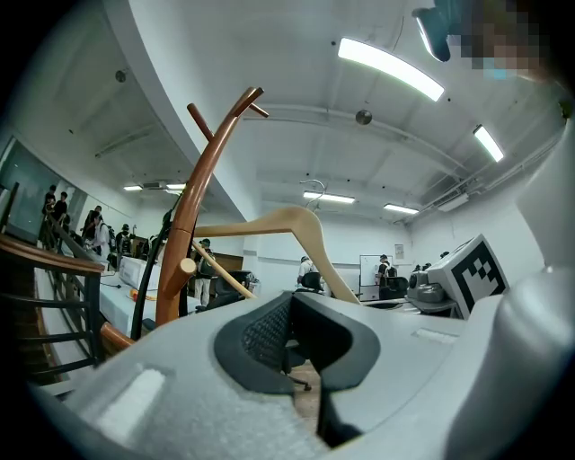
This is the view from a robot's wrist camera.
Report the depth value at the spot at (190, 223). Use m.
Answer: 0.18m.
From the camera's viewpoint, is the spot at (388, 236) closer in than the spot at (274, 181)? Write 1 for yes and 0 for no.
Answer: 0
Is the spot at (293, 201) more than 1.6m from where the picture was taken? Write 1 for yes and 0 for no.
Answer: 1
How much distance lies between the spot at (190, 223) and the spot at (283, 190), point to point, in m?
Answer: 3.63m.
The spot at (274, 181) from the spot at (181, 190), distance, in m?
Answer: 2.55m.
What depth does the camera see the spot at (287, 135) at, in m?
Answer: 2.21m.
